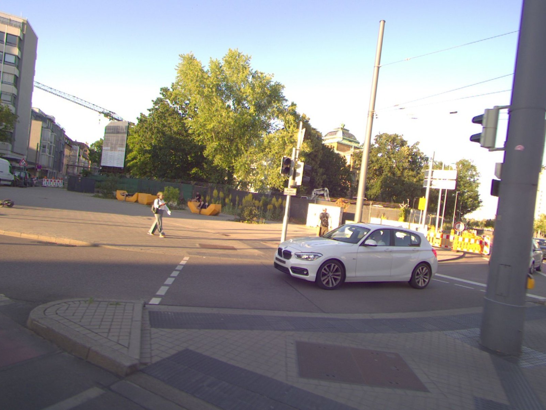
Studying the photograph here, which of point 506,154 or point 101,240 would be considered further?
point 101,240

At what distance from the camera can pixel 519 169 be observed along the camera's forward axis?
433 centimetres

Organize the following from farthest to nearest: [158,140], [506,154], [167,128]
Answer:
[158,140] > [167,128] > [506,154]

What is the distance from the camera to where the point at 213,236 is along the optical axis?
15.5 meters

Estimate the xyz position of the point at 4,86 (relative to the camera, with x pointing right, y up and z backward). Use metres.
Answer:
(-46.54, 19.71, -61.22)

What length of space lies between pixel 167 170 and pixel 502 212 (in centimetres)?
5005

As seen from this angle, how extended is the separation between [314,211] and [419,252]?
19522 millimetres

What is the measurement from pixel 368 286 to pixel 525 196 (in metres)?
4.27

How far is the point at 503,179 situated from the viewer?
448 cm

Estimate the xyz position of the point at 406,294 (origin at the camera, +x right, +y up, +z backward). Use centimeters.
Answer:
(303, -195, -745)

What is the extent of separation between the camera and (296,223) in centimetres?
2923

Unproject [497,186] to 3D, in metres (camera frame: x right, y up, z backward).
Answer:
(3.19, 0.25, -4.66)

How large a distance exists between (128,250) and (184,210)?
21.8 metres

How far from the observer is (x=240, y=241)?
14554 millimetres

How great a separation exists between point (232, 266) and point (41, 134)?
90.8 metres

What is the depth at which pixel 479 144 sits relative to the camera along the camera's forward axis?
15.9 feet

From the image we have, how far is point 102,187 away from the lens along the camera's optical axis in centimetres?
4271

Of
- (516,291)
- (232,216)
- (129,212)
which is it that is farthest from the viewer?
(232,216)

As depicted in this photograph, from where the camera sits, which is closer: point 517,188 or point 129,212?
point 517,188

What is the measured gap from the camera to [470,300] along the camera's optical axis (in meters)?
7.47

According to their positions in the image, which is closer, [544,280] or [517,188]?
[517,188]

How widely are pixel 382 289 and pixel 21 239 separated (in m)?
9.56

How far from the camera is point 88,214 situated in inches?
720
